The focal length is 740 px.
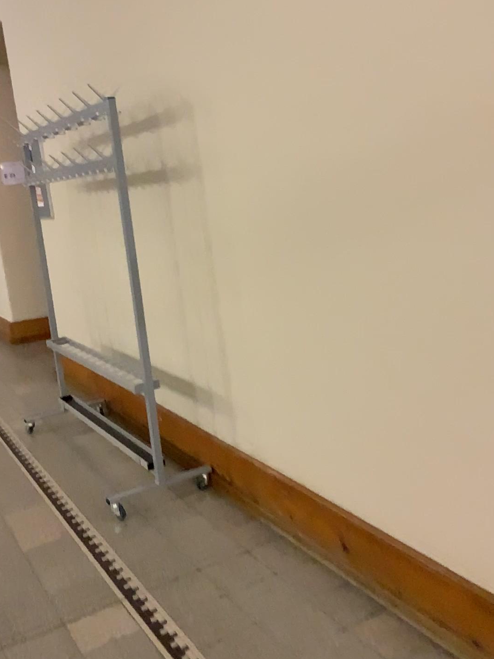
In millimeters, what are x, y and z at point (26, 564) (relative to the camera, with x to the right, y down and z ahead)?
(-837, 889, 2852)

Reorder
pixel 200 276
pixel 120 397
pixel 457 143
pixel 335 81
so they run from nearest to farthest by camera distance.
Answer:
pixel 457 143, pixel 335 81, pixel 200 276, pixel 120 397

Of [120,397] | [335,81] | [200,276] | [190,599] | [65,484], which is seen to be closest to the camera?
[335,81]

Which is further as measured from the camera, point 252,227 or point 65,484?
point 65,484

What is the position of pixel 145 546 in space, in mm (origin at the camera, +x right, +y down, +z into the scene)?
(-392, 830, 2886)

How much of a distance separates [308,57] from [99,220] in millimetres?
2355

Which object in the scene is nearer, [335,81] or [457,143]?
[457,143]

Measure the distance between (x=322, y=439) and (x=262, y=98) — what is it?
1.18m

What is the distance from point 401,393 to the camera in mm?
2159

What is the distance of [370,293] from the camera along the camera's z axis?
2.18 meters

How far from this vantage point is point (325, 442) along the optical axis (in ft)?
8.44

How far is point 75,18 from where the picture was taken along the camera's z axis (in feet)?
12.7

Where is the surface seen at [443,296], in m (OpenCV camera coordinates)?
(0.51, -0.08, 1.92)

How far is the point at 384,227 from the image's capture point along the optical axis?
206 cm

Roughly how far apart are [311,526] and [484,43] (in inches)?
68.6

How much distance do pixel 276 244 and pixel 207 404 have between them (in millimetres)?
1077

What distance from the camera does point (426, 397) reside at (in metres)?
2.07

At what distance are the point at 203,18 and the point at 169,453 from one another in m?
1.99

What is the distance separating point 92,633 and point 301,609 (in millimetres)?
659

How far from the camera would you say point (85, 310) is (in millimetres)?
4739

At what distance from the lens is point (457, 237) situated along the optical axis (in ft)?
6.00

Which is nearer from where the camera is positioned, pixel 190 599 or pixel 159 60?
pixel 190 599

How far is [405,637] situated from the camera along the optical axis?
7.21 ft
